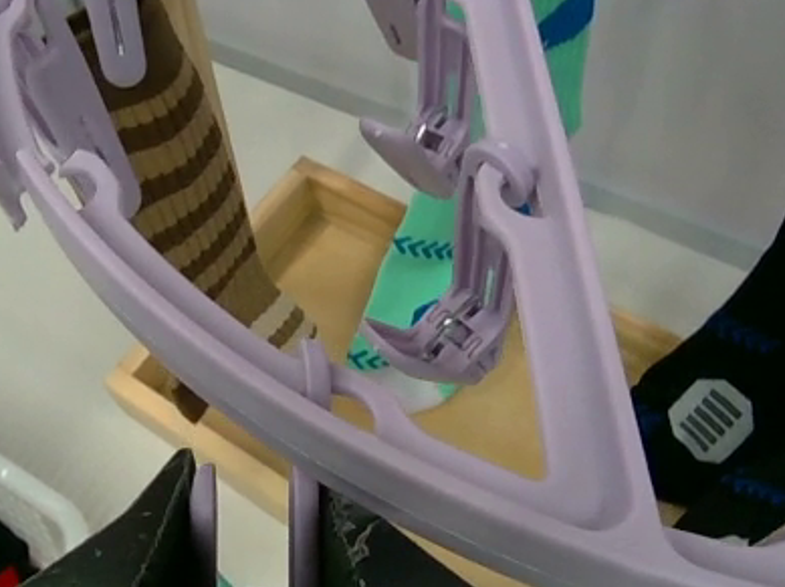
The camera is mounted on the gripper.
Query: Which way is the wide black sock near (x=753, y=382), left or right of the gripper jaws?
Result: Right.
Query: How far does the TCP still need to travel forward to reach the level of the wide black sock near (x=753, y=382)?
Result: 19.5 cm.
